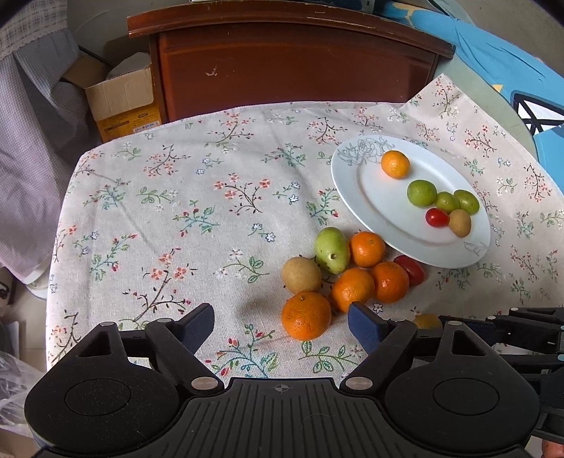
The way the large orange at (306, 315) must go, vertically in the frame, to land at the cardboard box at (123, 98) is up.
the cardboard box at (123, 98) is the destination; in depth from the camera, the large orange at (306, 315) goes farther
The photo shows the floral cloth at (211, 197), relative to the large orange at (306, 315), on the left.
For the cardboard box at (123, 98) to end up where the floral cloth at (211, 197) is, the camera-frame move is 0.20 metres to the right, 0.20 metres down and 0.09 metres back.
Considering only the image's vertical axis, the way the large orange at (306, 315) lies from the dark wooden cabinet at (289, 67) is down.
depth from camera, the dark wooden cabinet at (289, 67) vs the large orange at (306, 315): farther
If the dark wooden cabinet at (289, 67) were picked up and set down at the cardboard box at (123, 98), it would have traveled across the image to the left.
